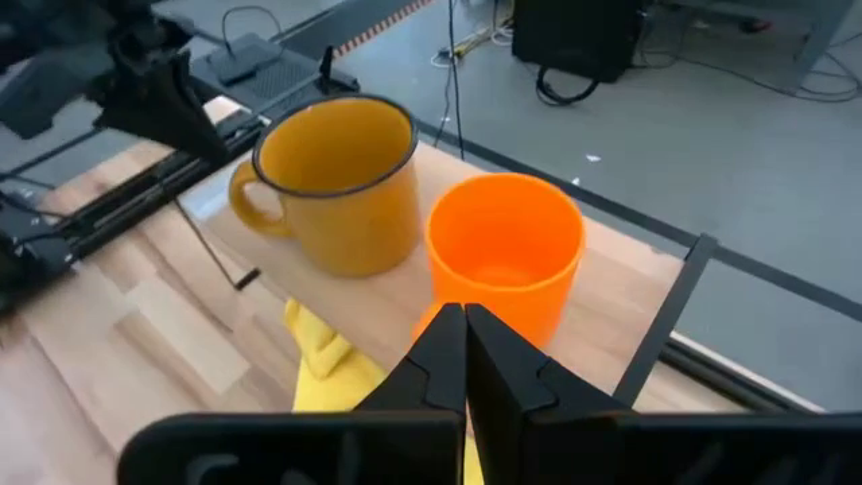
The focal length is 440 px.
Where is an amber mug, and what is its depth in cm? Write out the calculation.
Position in the image: (333, 154)
Edges: (229, 189), (415, 183)
Apparent size = √((415 − 229)² + (189 − 183)²) = 186 px
True size ≈ 13.6 cm
Depth = focal length × true size / apparent size = 440 × 13.6 / 186 = 32.2 cm
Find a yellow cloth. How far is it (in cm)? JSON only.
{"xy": [340, 377], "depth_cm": 41.3}
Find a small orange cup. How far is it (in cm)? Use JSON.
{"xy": [504, 229], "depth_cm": 28.9}
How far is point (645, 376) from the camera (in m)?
0.241
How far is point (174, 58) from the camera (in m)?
0.294
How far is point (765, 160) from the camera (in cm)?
176.5
